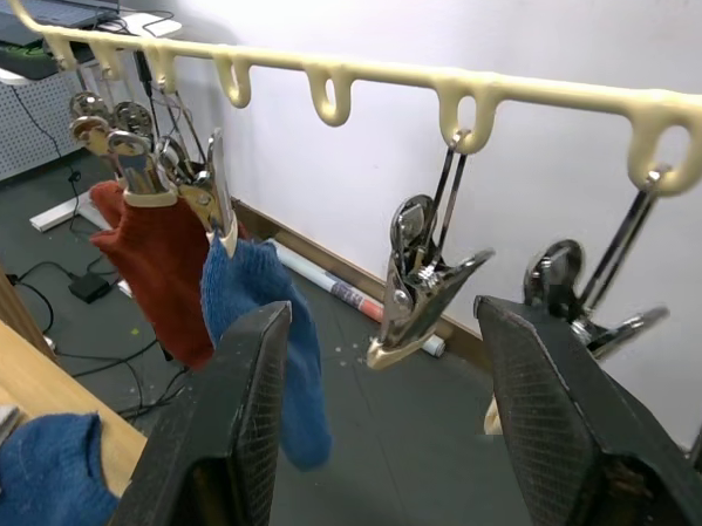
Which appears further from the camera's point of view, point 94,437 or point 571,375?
point 94,437

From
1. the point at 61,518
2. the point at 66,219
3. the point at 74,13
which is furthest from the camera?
the point at 66,219

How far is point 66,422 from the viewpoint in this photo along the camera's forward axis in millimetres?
308

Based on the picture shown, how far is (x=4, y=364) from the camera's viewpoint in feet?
1.12

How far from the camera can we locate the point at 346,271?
1.23 metres

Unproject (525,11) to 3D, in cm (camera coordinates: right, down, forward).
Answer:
(26.6, -38.4, 69.3)

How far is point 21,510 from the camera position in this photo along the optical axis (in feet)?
0.90

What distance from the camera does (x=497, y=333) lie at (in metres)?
0.10

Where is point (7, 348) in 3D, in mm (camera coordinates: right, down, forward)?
(-272, 68, 354)

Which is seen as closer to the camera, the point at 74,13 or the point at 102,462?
the point at 102,462

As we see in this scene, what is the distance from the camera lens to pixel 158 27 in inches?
39.48

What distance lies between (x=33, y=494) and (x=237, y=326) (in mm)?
293

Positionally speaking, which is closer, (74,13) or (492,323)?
(492,323)

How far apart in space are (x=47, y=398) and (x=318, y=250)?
953 mm

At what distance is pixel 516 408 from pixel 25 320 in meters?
0.58

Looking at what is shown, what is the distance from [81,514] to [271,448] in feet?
0.90

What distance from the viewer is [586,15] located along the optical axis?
654mm

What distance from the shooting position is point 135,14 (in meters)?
1.05

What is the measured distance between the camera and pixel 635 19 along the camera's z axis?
0.62 m

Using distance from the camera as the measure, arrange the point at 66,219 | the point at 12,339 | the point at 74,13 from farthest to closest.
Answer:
1. the point at 66,219
2. the point at 74,13
3. the point at 12,339

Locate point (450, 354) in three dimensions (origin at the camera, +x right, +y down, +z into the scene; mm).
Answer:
(253, 232, 1165)

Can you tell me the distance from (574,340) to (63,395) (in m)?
0.36
